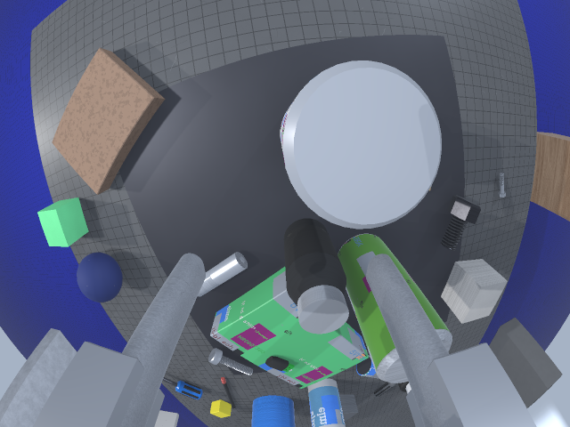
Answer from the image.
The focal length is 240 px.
### In the gripper's frame, where vertically is the can seen at [362, 144] compared with the gripper's line of pointing?
62 millimetres up

### The bottle seen at [314, 277], left of the hand or right of it?
Right

### The bolt seen at [458, 221] is to the right of the end effector, true?
Yes

### Pixel [294, 217]: how far in front of the fingers, along the direction the hand points?
103 millimetres

### what's the in-plane offset to the battery seen at [223, 272] from the tool tip's line
58 millimetres left, 63 millimetres down

### The bolt seen at [458, 221] — how far ahead of the fingertips along the approach axis?
90 millimetres

